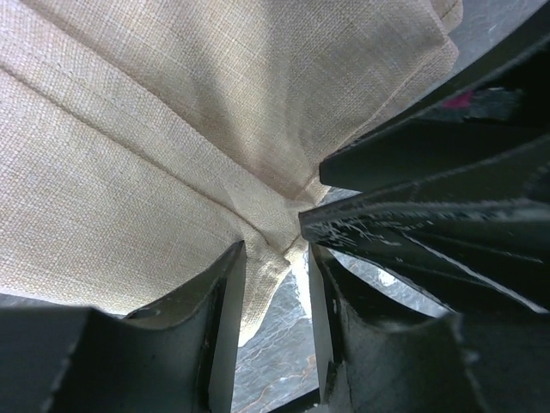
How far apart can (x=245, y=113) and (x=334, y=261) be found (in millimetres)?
64

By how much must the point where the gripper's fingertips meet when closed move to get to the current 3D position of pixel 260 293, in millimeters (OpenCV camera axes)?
(-7, 21, 7)

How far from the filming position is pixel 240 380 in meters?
0.209

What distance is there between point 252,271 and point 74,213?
7.3 centimetres

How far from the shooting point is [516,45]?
82mm

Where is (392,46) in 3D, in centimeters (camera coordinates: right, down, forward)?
(4.3, -6.1, 12.7)

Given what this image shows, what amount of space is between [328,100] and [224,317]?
9.3cm

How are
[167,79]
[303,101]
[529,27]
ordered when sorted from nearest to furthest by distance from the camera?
[529,27] < [167,79] < [303,101]

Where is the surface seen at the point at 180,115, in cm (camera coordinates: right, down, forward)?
(-3.5, -3.3, 11.9)

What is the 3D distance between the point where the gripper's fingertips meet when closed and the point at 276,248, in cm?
0.2

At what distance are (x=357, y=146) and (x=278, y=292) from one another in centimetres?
9.6

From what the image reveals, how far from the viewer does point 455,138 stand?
0.102 metres

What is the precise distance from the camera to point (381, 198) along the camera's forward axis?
9.1 centimetres

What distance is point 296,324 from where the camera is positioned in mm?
200

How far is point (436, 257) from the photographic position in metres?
0.099

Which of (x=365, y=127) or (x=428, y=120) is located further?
(x=365, y=127)

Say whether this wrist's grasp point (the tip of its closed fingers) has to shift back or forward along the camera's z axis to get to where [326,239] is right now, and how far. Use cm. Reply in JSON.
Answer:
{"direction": "back", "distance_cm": 3.2}

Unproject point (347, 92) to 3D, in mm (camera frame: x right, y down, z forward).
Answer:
(27, -47, 136)

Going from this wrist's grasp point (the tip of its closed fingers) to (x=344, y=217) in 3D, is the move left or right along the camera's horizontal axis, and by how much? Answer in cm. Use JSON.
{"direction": "right", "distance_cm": 2.1}

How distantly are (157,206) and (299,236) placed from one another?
0.062 meters

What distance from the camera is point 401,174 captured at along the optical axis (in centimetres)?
12.2

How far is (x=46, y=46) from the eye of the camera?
9.5 centimetres

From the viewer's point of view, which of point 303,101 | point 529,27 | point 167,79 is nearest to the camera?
point 529,27

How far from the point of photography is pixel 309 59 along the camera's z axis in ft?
0.408

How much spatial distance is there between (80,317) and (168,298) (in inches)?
2.14

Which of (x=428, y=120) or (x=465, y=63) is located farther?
(x=465, y=63)

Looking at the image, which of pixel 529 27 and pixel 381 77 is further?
pixel 381 77
